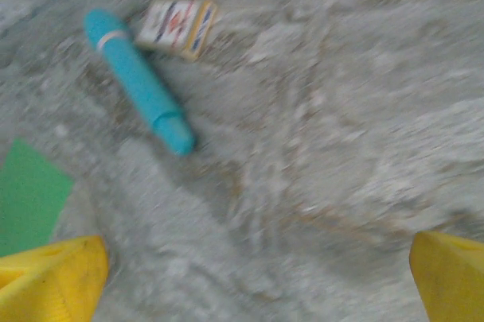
What distance lies between the paper located at (x=28, y=195) and the tips of the gripper? I need it in inches. Number only.
17.5
